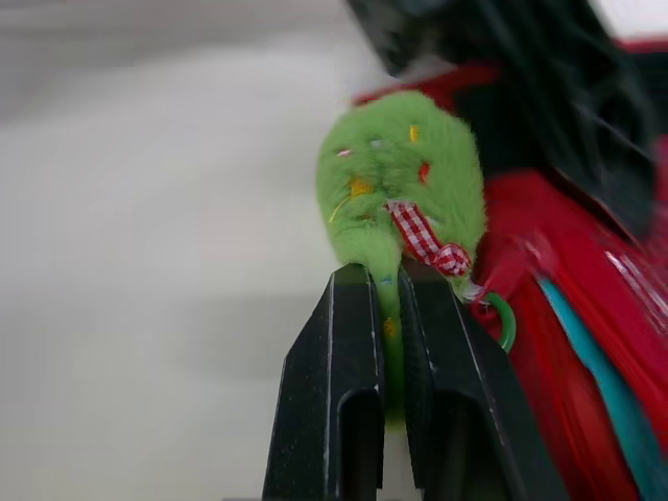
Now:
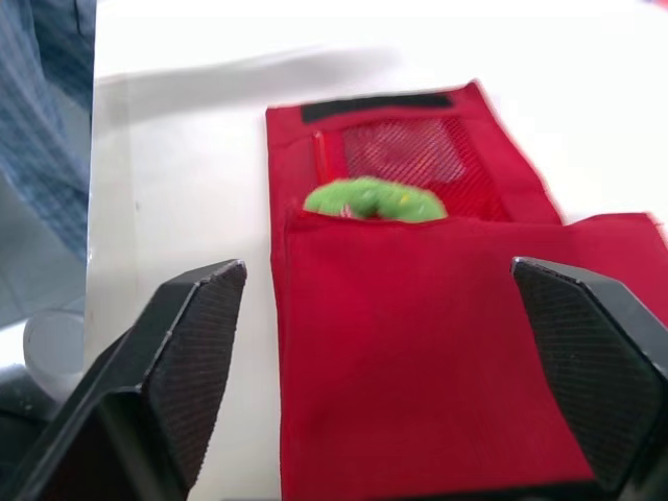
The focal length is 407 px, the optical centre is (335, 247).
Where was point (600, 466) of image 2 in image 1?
on the gripper
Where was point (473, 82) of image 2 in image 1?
out of view
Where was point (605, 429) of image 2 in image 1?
on the gripper
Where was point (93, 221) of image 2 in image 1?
out of view
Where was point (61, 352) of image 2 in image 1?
out of view
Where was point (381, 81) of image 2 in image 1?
out of view
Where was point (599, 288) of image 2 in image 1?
on the gripper
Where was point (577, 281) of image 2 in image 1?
on the gripper
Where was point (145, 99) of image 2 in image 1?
out of view
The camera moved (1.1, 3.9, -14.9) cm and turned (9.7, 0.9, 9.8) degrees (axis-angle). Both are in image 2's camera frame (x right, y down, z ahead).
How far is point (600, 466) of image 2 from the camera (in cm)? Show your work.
Same point in image 1: it moves with the camera, so can't triangulate
Depth by eye ≈ 6.9 cm
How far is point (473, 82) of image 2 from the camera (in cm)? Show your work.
Same point in image 1: out of view, so can't triangulate
Depth by eye ≈ 33.6 cm
